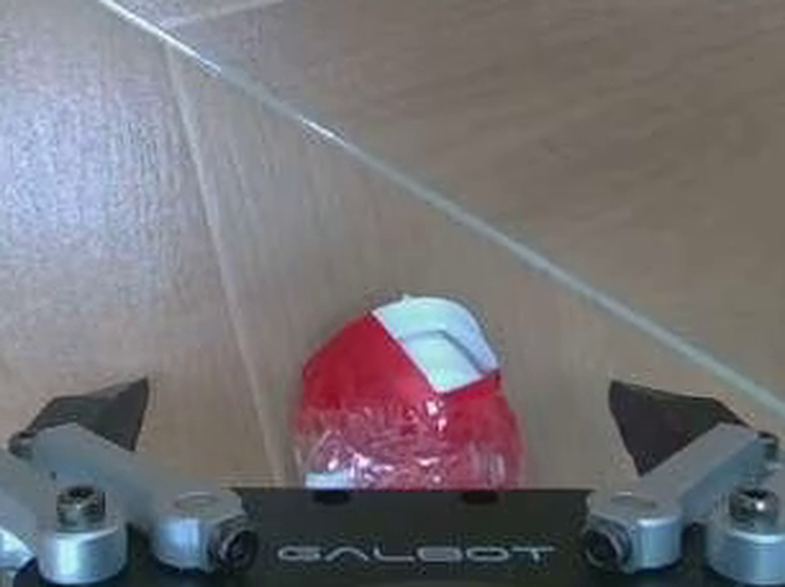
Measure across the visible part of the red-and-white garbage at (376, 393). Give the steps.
Real span ≈ 4.7 cm
Opposite edges: (301, 393), (506, 393)
Apparent span = 506 − 301 = 205 px
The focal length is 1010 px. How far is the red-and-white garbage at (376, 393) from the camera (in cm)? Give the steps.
Distance from the camera = focal length × real span ÷ apparent span = 1010 × 4.7 ÷ 205 = 23.2 cm
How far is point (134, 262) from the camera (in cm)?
24.7
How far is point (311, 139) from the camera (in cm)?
25.6
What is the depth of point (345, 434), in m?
0.225
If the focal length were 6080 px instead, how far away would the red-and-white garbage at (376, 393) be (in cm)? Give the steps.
Distance from the camera = focal length × real span ÷ apparent span = 6080 × 4.7 ÷ 205 = 139.4 cm
